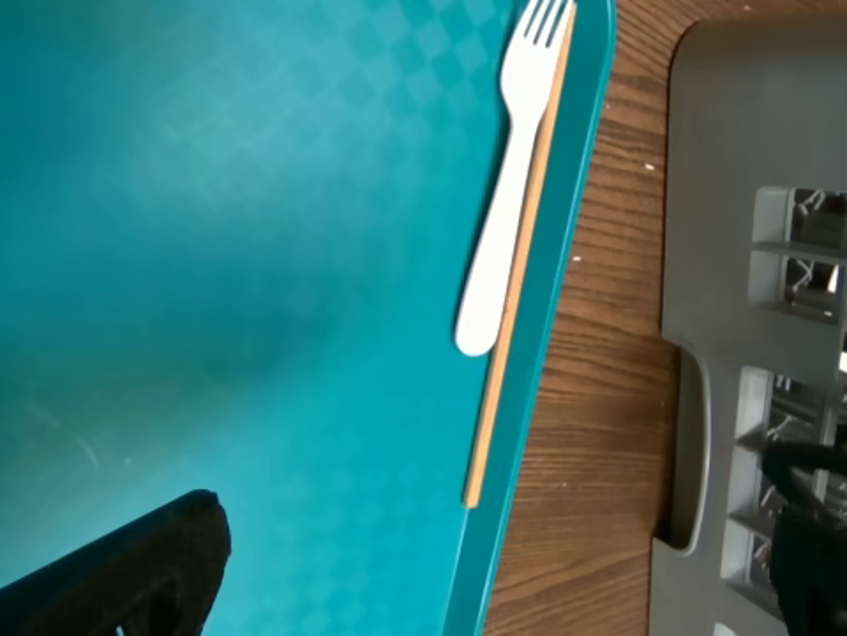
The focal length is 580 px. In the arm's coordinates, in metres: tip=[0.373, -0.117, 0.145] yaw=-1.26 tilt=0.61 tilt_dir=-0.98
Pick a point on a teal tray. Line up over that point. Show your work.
Teal tray: pixel (214, 158)
Spot straight below the gripper: (276, 309)
Error right in the picture ≈ -0.015 m
Error up in the picture ≈ 0.055 m
Picture right, in the arm's axes = (cos(yaw), sin(yaw)) = (cos(-1.26), sin(-1.26)) = (0.306, -0.952)
Picture up, in the arm's axes = (-sin(yaw), cos(yaw)) = (0.952, 0.306)
Move = error right × picture right + error up × picture up = -0.015 × (0.306, -0.952) + 0.055 × (0.952, 0.306) = (0.048, 0.031) m
Target = tip + move = (0.373, -0.117) + (0.048, 0.031) = (0.421, -0.086) m
Distance to move = √(0.048² + 0.031²) = 0.057 m
Already lined up (within 0.02 m)? 0.057 ≥ 0.02, so no
